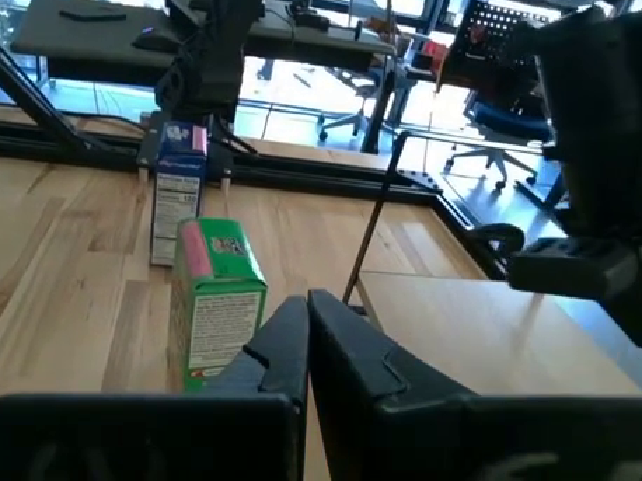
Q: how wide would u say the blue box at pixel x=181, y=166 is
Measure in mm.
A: roughly 40 mm
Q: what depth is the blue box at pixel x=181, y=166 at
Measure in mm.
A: The camera is 384 mm from the blue box at pixel x=181, y=166.
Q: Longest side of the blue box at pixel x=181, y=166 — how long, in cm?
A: My estimate is 13.4 cm.
